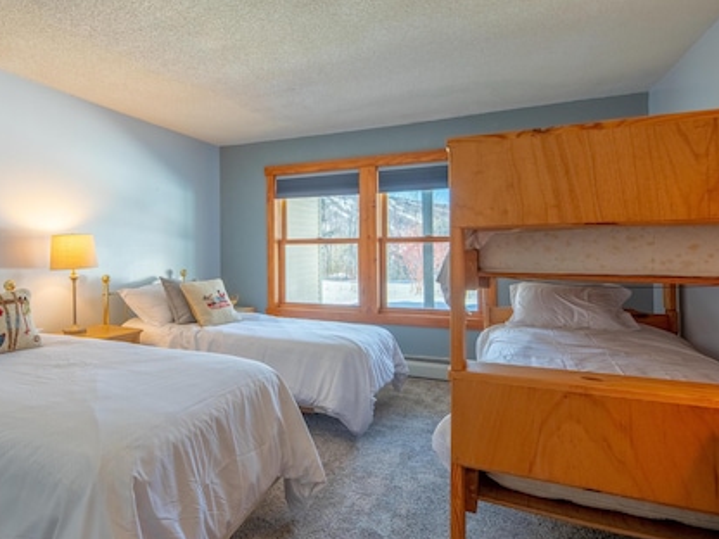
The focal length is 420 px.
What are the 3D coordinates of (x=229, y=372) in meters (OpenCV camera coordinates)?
(-0.59, 0.45, 1.80)

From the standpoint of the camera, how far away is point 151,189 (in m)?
3.86

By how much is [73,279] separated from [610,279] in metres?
3.39

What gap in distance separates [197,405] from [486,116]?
373 cm

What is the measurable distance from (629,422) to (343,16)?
219 cm

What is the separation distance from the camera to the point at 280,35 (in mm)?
2342

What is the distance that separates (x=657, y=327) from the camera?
12.0 ft

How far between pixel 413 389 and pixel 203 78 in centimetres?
316

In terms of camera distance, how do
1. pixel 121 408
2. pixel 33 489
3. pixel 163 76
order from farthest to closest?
pixel 163 76, pixel 121 408, pixel 33 489

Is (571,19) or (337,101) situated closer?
(571,19)

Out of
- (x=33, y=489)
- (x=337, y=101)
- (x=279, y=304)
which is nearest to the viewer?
(x=33, y=489)

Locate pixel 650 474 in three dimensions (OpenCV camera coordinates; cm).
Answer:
(83, 60, 144)

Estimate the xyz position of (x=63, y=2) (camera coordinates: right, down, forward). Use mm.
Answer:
(-1508, -1357, 1809)

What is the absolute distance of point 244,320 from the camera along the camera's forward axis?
365 centimetres

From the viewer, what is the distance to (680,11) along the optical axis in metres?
2.52

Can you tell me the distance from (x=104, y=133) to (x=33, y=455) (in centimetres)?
312

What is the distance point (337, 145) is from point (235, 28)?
2.36 metres

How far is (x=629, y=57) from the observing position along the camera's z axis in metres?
3.09

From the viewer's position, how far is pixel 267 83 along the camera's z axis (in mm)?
3037

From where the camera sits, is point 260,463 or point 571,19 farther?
point 571,19

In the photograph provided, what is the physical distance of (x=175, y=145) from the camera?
164 inches

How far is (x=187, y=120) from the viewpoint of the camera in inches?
149
